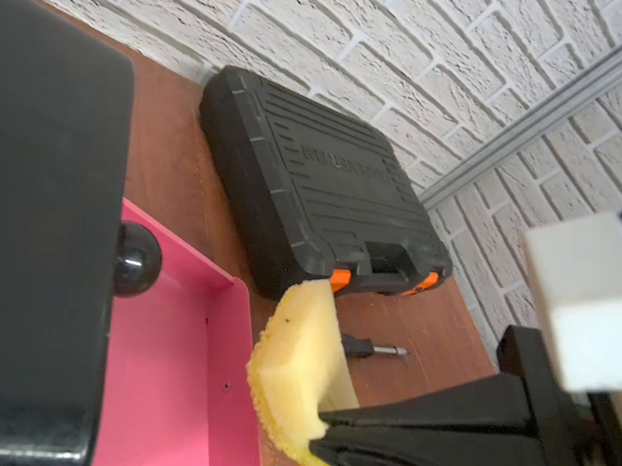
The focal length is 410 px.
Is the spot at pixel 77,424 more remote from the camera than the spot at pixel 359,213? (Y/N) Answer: N
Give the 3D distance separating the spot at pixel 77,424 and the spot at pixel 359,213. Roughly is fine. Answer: 44 cm
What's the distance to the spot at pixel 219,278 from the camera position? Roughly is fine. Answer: 34 cm
